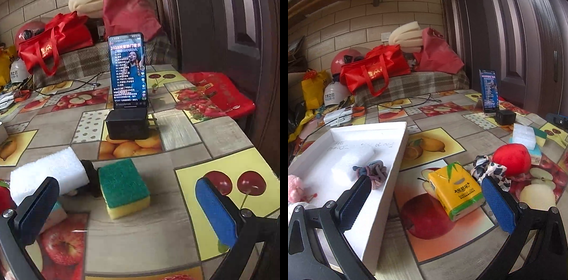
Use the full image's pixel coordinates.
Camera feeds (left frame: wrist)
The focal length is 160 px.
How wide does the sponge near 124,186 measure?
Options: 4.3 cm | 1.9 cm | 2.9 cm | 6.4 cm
4.3 cm
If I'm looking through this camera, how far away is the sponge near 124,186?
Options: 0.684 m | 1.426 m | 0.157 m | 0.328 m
0.157 m
